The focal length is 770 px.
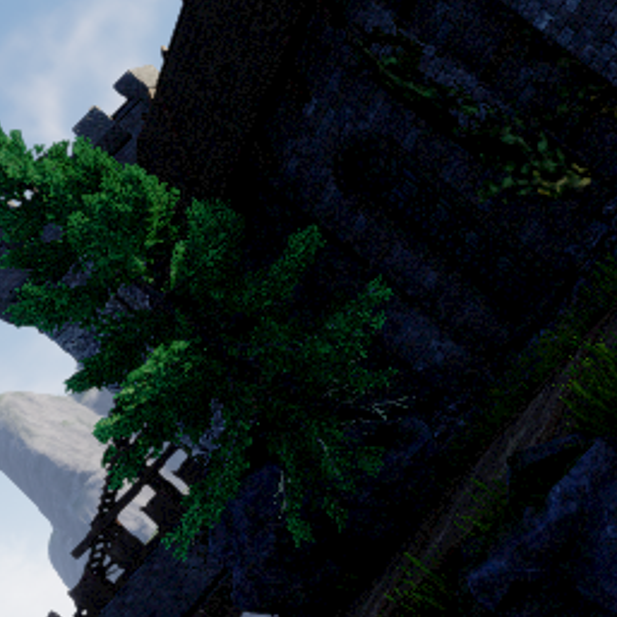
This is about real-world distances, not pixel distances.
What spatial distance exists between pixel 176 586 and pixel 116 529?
4.90 m

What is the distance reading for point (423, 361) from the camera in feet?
43.2

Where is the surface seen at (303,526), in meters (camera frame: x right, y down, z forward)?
(0.00, 2.82, 10.18)

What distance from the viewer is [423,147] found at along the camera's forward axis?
11.6 m

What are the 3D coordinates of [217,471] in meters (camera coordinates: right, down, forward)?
(-1.14, 2.16, 10.64)

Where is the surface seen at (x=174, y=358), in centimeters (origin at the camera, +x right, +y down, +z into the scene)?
(-165, 64, 1033)

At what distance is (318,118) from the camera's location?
12.4 m

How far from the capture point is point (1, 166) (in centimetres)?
1257

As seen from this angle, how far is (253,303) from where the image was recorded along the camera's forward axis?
11.7 m

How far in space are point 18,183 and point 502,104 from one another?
24.5 feet

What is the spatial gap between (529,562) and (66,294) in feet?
29.1

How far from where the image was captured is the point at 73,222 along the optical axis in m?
10.8

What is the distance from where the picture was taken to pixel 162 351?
34.5ft

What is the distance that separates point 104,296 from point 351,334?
413 centimetres

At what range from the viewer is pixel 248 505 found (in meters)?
11.5

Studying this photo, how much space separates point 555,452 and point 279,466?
279 inches

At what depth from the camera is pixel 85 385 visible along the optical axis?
11968 mm
